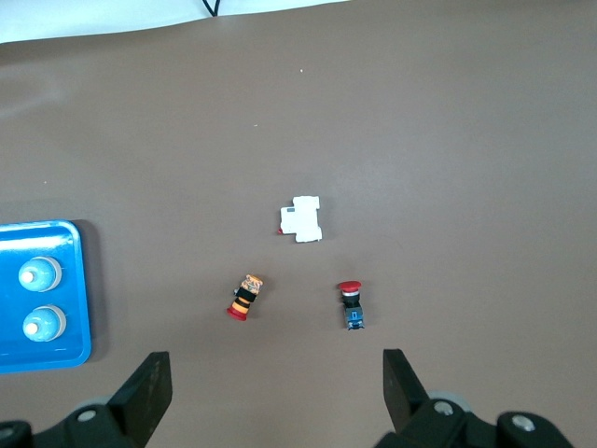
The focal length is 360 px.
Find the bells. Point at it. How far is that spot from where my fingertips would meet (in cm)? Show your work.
Where the fingertips would meet: pixel (276, 356), depth ≈ 16.4 cm
Bells: pixel (40, 274), depth ≈ 62.6 cm
Forward = object depth - fingertip depth = 62.6 - 16.4 = 46.2 cm
Right of the fingertips ≈ -44.5 cm
Down from the fingertips ≈ 2.7 cm
Straight-line distance = √(forward² + right² + down²) = √(46.2² + (-44.5)² + 2.7²) = 64.2 cm
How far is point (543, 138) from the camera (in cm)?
63.5
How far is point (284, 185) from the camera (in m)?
0.651
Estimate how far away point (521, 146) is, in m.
0.636
